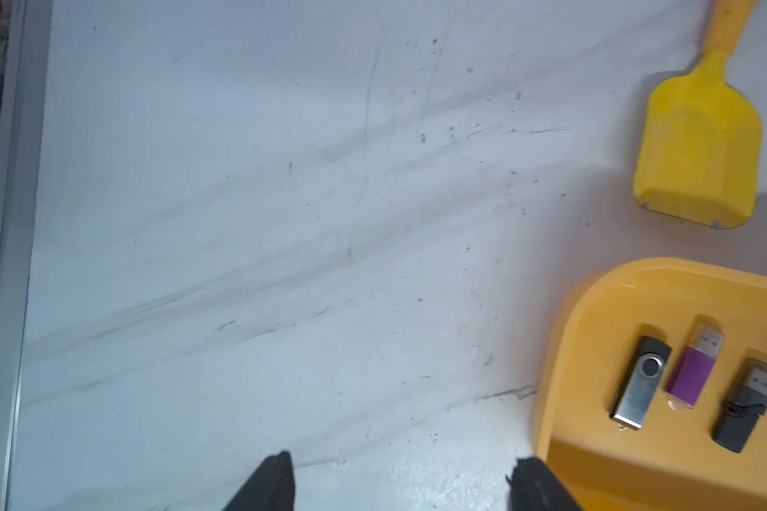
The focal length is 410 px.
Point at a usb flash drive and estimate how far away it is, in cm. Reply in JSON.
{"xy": [697, 358], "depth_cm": 25.4}
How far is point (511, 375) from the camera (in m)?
0.277
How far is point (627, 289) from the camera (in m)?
0.263
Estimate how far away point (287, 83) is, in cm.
29.3
